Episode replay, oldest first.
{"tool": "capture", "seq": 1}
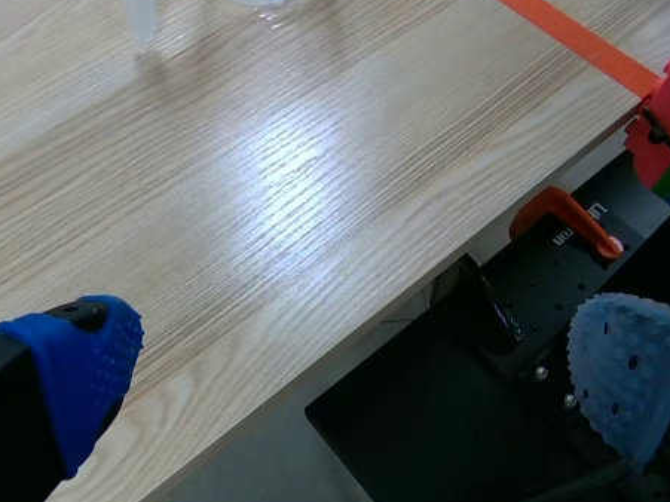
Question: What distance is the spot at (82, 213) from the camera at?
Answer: 30.1 cm.

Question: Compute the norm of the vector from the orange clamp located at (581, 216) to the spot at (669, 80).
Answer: 22.3 cm

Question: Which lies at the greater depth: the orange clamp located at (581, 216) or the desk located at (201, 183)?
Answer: The orange clamp is further away.

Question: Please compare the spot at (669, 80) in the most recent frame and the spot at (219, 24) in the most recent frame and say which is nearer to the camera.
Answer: The spot at (669, 80) in the most recent frame sits closer.

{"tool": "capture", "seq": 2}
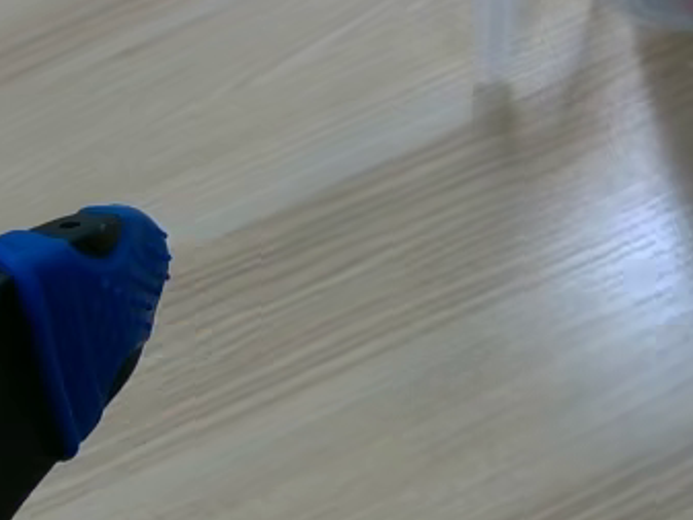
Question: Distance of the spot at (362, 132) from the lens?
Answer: 33.7 cm or so.

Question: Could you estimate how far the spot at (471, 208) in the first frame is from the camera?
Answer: It's roughly 30.0 cm from the lens.

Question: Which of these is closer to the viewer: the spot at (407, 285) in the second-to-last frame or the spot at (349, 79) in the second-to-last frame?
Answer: The spot at (407, 285) in the second-to-last frame, by the look of it.

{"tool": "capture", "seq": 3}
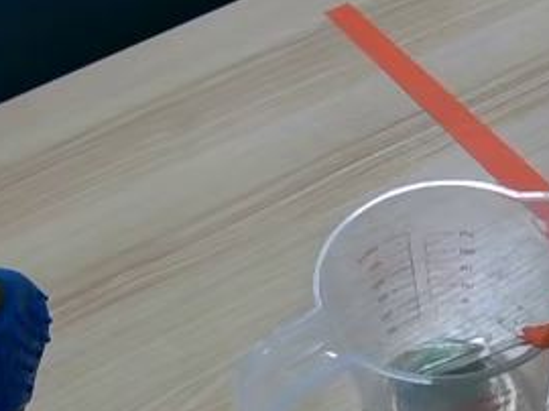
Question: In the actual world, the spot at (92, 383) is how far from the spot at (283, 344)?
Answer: Best guess: 14.7 cm.

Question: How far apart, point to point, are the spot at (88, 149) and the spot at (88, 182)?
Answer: Straight line: 3.2 cm.

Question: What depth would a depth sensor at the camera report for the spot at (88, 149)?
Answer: Estimated at 52.6 cm.

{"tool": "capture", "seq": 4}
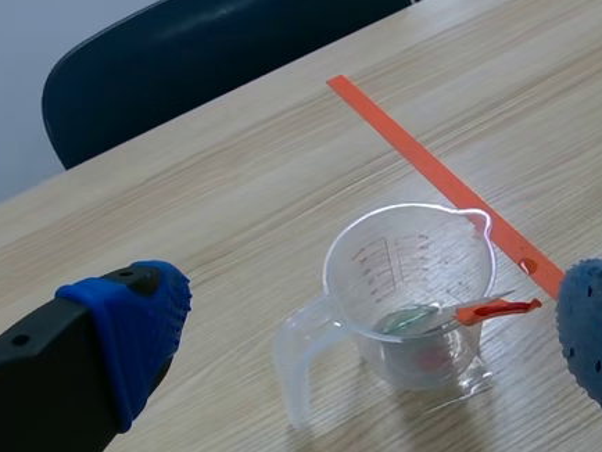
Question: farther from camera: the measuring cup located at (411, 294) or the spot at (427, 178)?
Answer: The spot at (427, 178) is farther.

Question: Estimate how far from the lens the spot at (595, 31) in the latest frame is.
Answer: I'd estimate 53.4 cm.

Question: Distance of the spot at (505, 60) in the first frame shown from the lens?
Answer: I'd say 34.6 cm.

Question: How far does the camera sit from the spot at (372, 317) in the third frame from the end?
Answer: Estimated at 29.2 cm.

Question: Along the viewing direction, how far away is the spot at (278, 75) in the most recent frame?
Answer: Its depth is about 61.2 cm.

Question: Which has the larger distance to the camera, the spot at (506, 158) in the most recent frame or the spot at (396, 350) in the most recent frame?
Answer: The spot at (506, 158) in the most recent frame is the farther one.

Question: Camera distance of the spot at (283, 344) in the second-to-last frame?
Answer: It's 28.3 cm away.

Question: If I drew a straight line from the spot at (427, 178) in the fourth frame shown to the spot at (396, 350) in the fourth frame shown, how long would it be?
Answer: Somewhere around 21.1 cm.

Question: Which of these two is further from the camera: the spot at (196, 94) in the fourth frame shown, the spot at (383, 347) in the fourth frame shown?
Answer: Probably the spot at (196, 94) in the fourth frame shown.

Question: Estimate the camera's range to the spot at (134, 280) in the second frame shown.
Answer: Approximately 10.8 cm.

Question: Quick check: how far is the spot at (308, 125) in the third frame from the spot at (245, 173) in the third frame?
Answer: About 5.3 cm, straight-line.

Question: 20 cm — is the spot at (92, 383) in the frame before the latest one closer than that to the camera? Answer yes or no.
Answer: no

